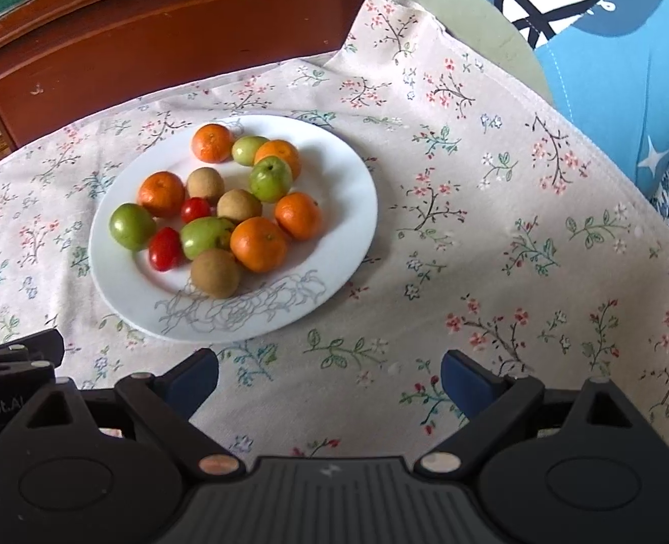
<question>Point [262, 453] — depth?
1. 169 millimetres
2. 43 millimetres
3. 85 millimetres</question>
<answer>1.</answer>
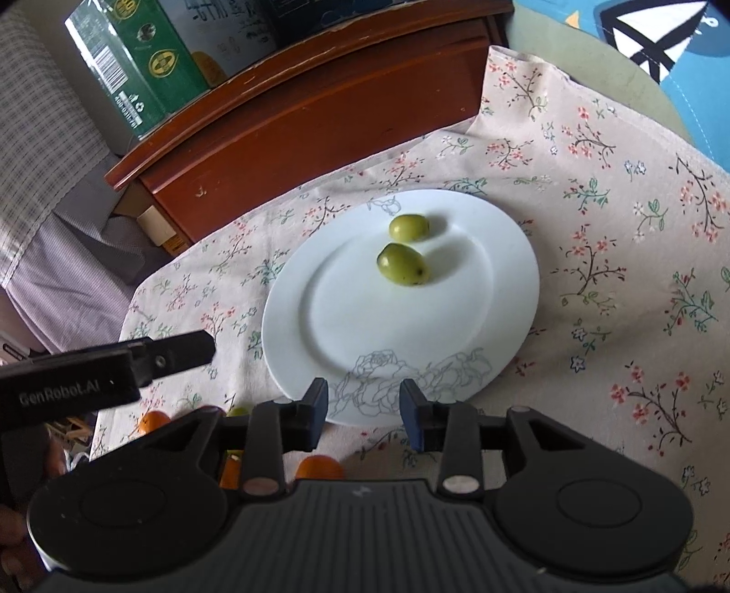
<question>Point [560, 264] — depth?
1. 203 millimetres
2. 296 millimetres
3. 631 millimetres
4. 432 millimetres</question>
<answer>1.</answer>
